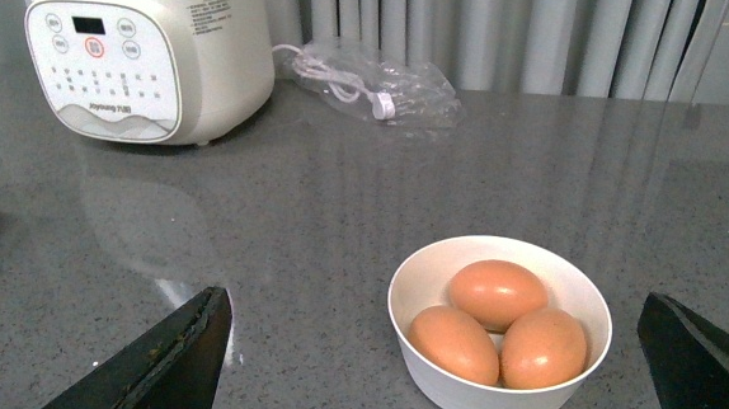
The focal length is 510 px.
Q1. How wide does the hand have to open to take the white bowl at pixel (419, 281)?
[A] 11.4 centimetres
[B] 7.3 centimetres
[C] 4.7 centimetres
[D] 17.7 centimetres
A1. A

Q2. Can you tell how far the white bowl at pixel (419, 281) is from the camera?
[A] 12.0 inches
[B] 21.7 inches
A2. A

